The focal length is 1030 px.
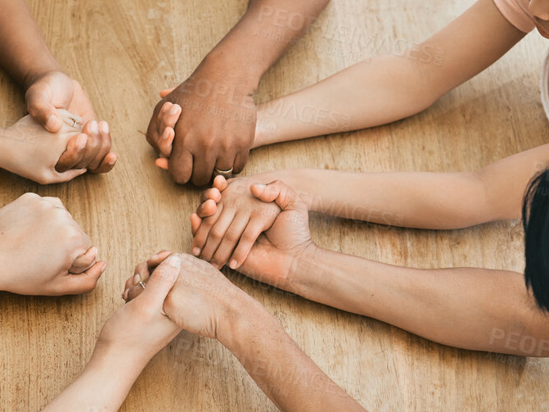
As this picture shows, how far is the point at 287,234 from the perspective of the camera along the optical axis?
1215mm

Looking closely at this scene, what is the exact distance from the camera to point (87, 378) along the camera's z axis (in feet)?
3.41

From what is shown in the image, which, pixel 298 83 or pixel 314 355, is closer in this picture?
pixel 314 355

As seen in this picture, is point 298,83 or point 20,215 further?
point 298,83

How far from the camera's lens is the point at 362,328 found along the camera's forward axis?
1179 mm

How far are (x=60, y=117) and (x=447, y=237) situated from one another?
1.63ft

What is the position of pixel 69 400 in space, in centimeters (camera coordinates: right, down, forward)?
(-21, 20, 101)

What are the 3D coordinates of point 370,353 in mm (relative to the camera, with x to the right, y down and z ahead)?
(108, 167, 1158)

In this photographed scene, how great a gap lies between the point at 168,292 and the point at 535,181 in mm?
404

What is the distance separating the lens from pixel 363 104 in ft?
4.44

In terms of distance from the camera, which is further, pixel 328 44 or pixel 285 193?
pixel 328 44

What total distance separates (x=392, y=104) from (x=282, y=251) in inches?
11.1

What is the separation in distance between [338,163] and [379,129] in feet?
0.29

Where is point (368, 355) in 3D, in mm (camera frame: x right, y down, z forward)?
(106, 170, 1156)

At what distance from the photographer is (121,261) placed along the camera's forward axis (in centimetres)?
120

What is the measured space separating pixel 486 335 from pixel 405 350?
9cm

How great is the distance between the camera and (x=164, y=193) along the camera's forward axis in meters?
1.28

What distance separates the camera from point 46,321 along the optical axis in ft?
3.72

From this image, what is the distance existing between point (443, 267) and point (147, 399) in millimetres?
395

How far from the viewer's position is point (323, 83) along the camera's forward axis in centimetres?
137

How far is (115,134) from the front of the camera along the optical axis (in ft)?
4.30
